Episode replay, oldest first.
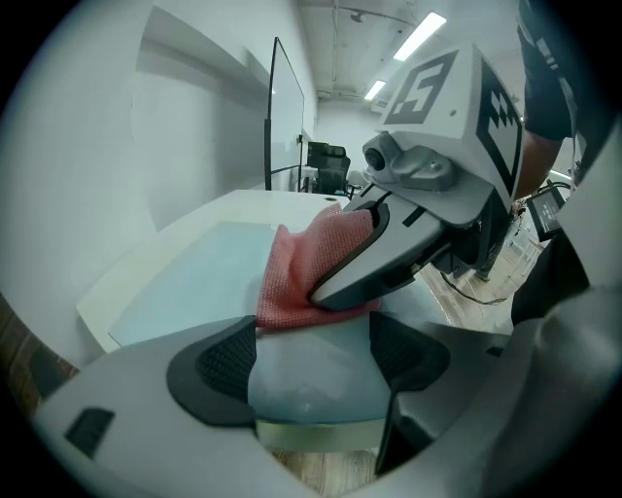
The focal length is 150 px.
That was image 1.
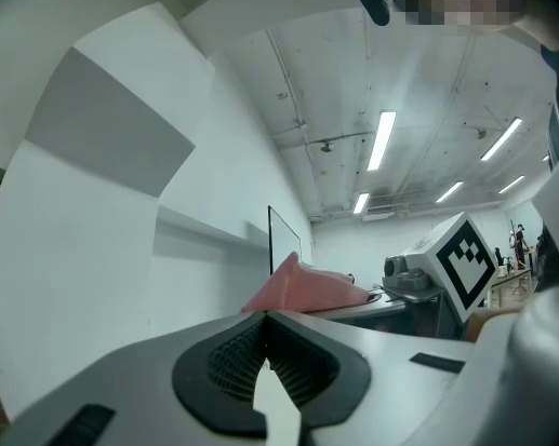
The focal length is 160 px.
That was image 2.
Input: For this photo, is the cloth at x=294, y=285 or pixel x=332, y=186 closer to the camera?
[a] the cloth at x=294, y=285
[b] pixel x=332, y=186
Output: a
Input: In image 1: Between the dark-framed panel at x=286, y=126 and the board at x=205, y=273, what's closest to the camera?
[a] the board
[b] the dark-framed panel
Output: a
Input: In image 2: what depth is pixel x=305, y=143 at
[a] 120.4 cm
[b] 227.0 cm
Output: b
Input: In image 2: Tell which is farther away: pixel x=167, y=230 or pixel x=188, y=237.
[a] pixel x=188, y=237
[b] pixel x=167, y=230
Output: a
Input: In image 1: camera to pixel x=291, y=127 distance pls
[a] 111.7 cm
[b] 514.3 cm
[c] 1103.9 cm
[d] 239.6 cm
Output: a
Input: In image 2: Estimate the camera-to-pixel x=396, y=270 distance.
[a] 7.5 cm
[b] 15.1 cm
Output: b
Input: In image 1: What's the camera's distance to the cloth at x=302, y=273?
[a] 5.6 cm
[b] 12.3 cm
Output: b
